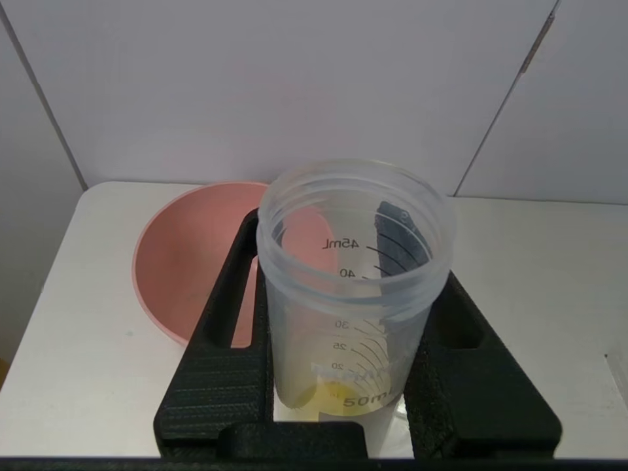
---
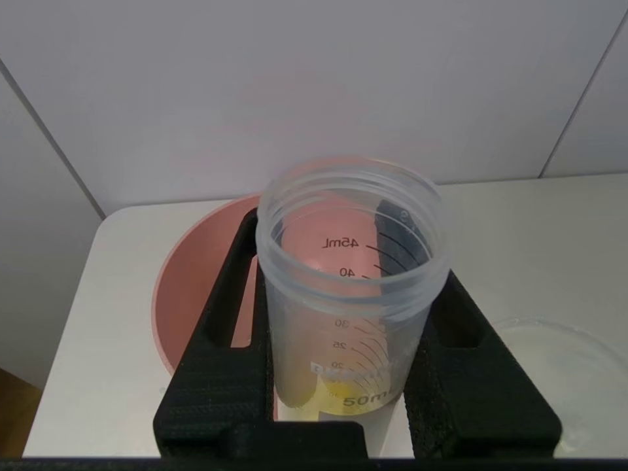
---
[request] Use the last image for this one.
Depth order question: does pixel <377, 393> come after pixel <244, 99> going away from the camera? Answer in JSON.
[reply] {"result": false}
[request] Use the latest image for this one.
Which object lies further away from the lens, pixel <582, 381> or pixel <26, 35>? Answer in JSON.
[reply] {"result": "pixel <582, 381>"}
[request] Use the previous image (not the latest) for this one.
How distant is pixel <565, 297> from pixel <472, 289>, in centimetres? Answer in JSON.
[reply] {"result_cm": 8.9}
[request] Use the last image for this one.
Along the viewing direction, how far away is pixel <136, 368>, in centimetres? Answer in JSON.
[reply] {"result_cm": 30.4}
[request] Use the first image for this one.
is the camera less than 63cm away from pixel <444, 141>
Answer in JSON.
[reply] {"result": true}
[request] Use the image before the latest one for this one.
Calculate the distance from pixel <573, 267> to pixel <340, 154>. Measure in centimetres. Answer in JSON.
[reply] {"result_cm": 25.8}
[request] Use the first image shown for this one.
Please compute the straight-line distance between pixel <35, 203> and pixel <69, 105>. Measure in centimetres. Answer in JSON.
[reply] {"result_cm": 17.1}
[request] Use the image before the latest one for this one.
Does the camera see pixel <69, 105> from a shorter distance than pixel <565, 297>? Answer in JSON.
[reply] {"result": true}
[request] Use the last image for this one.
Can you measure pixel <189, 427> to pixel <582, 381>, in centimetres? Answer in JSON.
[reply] {"result_cm": 30.1}
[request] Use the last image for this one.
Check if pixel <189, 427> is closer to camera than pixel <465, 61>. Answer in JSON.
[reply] {"result": true}
